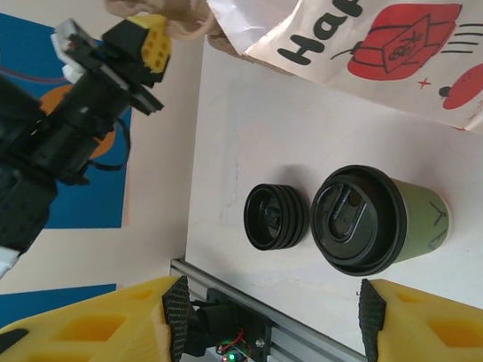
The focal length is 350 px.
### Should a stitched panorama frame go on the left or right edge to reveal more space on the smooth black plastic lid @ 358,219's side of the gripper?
right

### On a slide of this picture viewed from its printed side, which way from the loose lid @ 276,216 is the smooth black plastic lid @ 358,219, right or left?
right

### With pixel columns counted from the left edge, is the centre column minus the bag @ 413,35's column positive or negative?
negative

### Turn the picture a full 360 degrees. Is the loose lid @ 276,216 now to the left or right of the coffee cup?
left

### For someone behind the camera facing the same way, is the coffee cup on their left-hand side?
no

